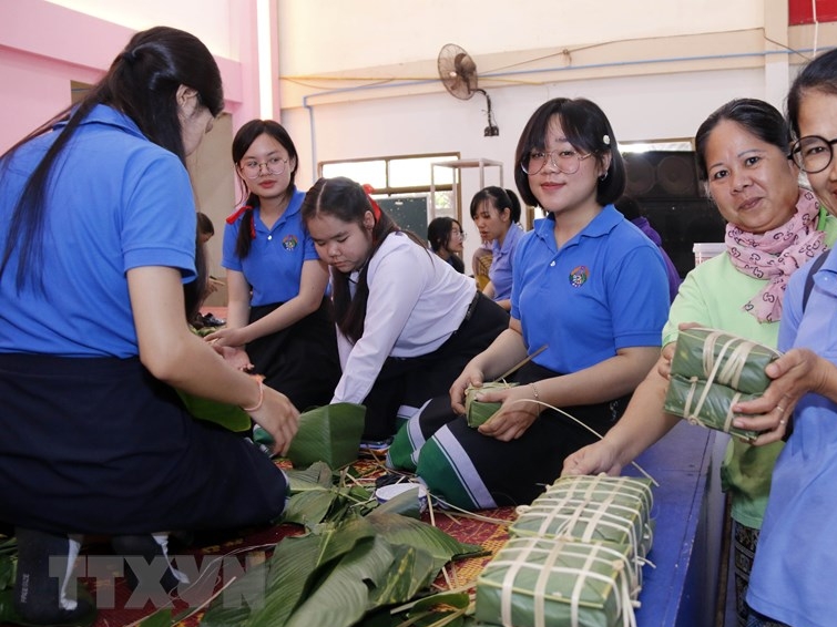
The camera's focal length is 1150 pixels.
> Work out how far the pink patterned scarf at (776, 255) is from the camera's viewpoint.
The camera is 2.03 m from the pink patterned scarf at (776, 255).
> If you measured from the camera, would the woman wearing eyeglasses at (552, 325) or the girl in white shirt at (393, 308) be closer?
The woman wearing eyeglasses is closer to the camera.
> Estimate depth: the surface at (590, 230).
I'd estimate 2.30 m.
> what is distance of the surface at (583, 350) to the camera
The surface at (583, 350) sits about 2.31 m away.
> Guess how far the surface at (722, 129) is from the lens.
I'd say 2.05 m.
